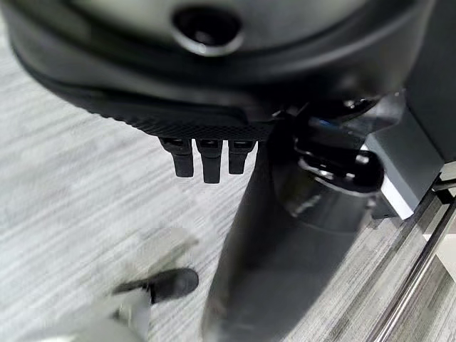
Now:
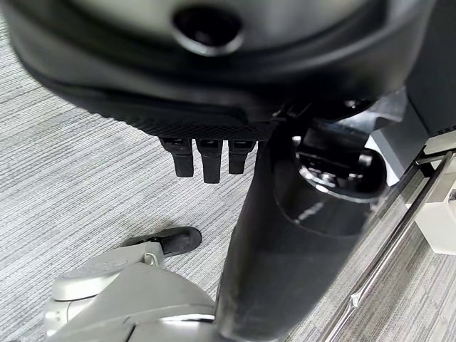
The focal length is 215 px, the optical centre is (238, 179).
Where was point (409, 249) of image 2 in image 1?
[430, 285]
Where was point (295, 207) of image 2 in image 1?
on the gripper
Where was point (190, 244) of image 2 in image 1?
[185, 288]
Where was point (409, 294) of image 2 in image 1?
[433, 337]
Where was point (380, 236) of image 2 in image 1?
[397, 272]
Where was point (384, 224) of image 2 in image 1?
[400, 258]
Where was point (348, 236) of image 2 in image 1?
on the gripper
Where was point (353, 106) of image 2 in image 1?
on the gripper
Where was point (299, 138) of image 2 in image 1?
moved
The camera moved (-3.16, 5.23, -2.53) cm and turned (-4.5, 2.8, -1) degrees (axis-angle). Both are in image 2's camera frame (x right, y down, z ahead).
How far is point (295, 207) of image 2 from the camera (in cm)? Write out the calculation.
Match in image 1: it moves with the camera, so can't triangulate
Estimated depth ~ 6.1 cm
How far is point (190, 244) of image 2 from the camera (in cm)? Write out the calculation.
Match in image 1: (185, 288)
Lens distortion: small
Without the rotation = (185, 288) rotated by (4.5, -2.8, 1) degrees = (174, 268)
Parallax in y = 268 - 244 = 24 px
Pixels from centre = 268 - 179 = 89 px
Depth = (focal length * move down - pixels from centre * move ahead) / parallax = (215 * 5.23 - 89 * (-2.53)) / 24 = (1124.45 - (-225.17)) / 24 = 1349.62 / 24 = 56.2 cm
